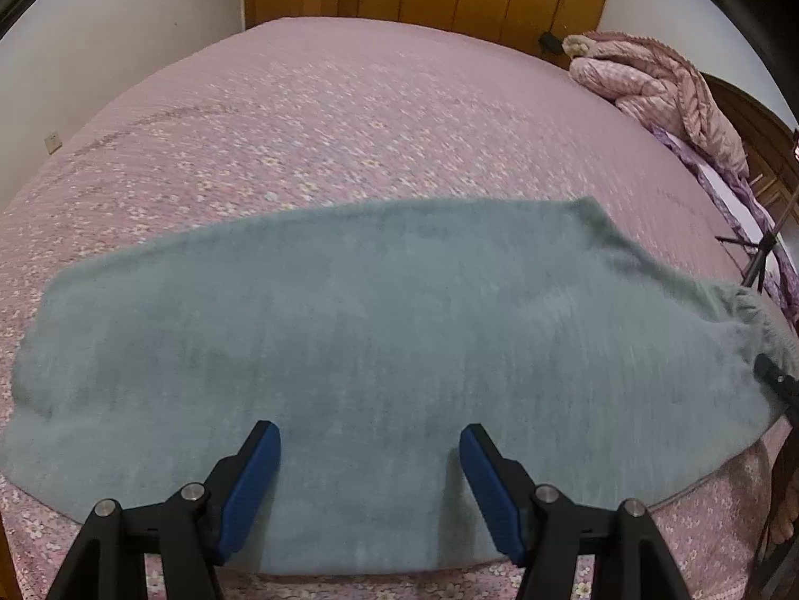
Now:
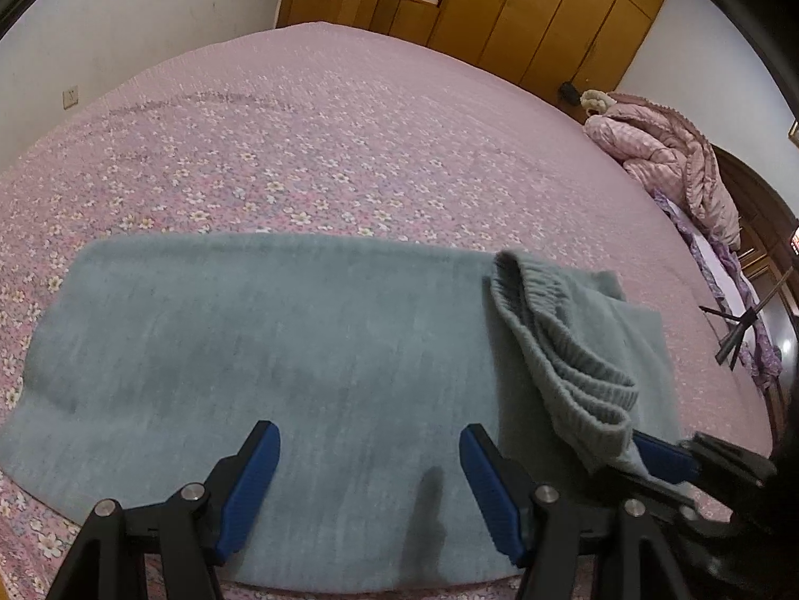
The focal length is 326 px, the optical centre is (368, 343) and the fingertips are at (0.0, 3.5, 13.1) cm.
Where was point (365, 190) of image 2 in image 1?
[293, 167]
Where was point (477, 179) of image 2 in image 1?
[426, 131]
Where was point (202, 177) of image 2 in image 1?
[143, 193]
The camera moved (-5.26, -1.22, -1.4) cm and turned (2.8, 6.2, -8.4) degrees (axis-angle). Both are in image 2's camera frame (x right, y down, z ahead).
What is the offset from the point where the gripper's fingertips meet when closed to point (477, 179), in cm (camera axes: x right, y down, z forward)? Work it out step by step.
Same point in image 1: (426, 131)
Lens distortion: noticeable, but triangulation still works here
Without the rotation = (426, 131) rotated by (-2.8, -6.2, 8.4) degrees = (417, 164)
Parallax in x = 417 - 477 = -60 px
Pixels from centre = 417 - 368 = 49 px
Depth = (focal length × move right - pixels from centre × move ahead) / parallax = (326 × (-5.26) - 49 × (-1.4)) / (-60) = (-1714.76 - (-68.6)) / (-60) = -1646.16 / (-60) = 27.4 cm
Right of the camera ≈ 10.5 cm
Down from the camera ≈ -15.9 cm
Offset = (right, down, depth) - fingertips = (10.5, -15.9, 27.4) - (0.0, 3.5, 13.1) = (10.5, -19.4, 14.3) cm
Between the fingers? no
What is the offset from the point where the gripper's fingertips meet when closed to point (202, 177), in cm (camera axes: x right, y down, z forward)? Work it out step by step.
Same point in image 1: (143, 193)
Lens distortion: too large to triangulate
Depth ≈ 18.0 cm
Right of the camera ≈ -11.3 cm
Down from the camera ≈ -11.3 cm
Offset = (right, down, depth) - fingertips = (-11.3, -11.3, 18.0) - (0.0, 3.5, 13.1) = (-11.3, -14.8, 4.9) cm
Between the fingers? no
